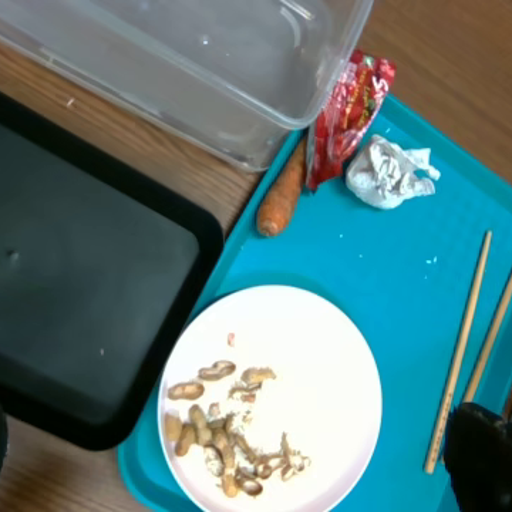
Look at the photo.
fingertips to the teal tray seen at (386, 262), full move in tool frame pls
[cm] right: 14.7 centimetres, down: 12.0 centimetres, forward: 31.1 centimetres
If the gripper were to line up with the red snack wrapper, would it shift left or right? right
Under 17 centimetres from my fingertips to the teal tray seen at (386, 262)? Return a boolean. false
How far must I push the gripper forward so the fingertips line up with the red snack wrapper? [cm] 34.0 centimetres
